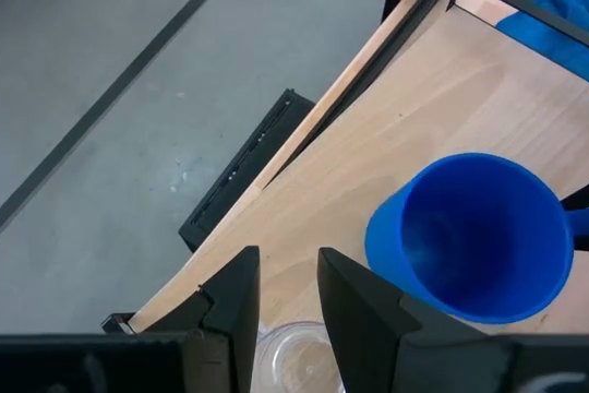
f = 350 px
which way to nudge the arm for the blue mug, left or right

Right

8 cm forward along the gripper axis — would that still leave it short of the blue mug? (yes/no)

Yes

